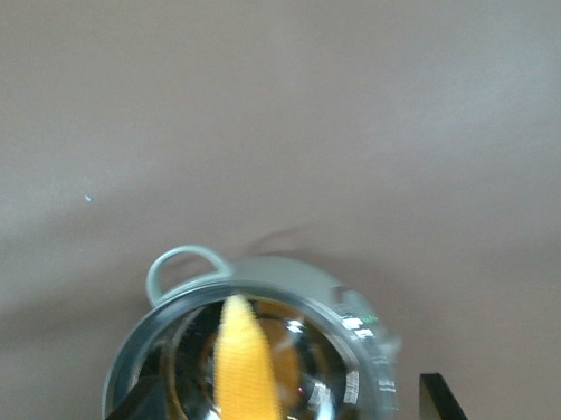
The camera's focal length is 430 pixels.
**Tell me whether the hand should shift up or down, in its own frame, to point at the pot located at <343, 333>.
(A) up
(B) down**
B

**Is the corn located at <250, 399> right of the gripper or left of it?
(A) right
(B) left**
B

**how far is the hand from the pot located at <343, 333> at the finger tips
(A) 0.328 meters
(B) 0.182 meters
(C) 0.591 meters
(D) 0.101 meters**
B

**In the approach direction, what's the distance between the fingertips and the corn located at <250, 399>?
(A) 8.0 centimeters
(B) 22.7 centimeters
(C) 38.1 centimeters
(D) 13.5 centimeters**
D

